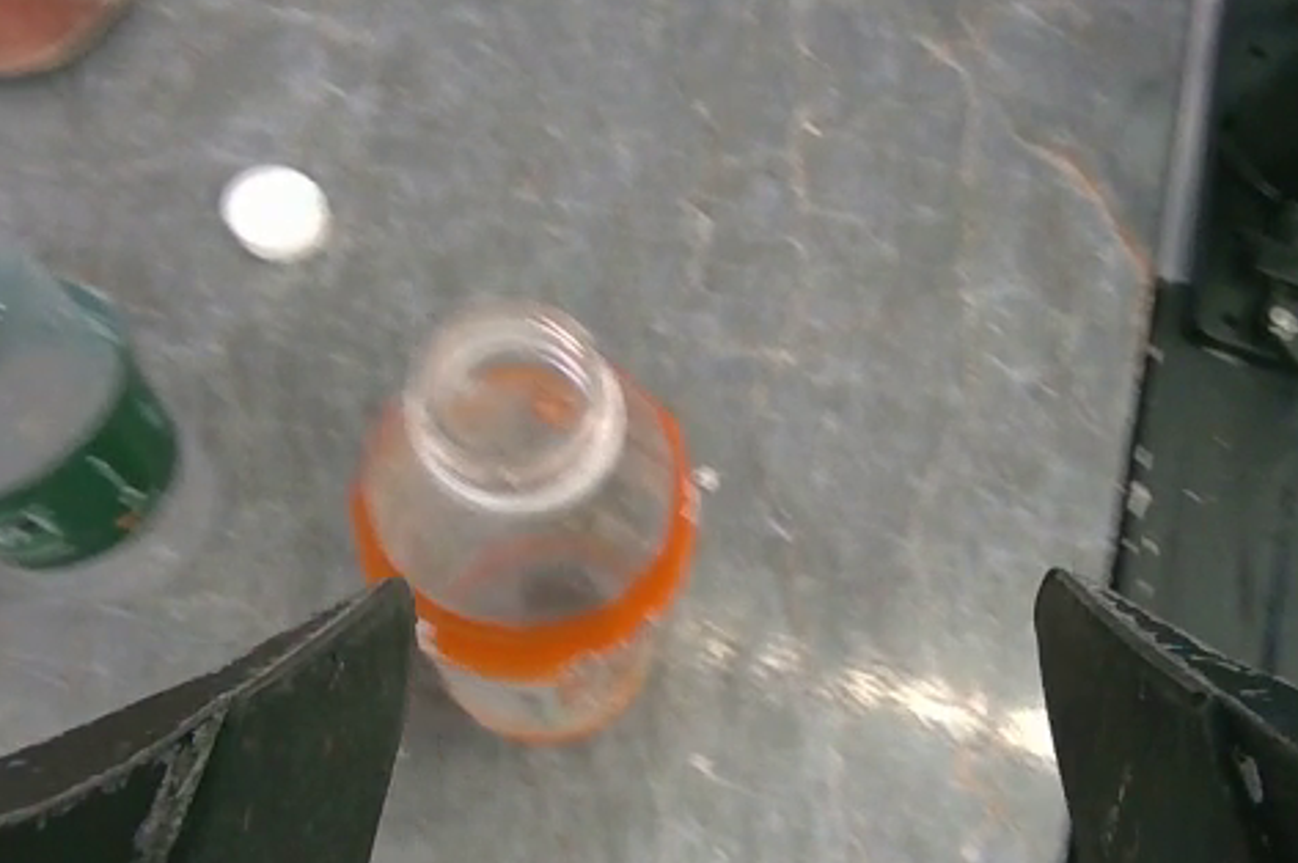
How wide is the loose white cap where the fingers would close on it in centimeters? Number only.
=> 3.7
how far the loose white cap at (x=273, y=213) from the green-label bottle at (x=9, y=427)
Measure in centimeters. Number only.
=> 17.3
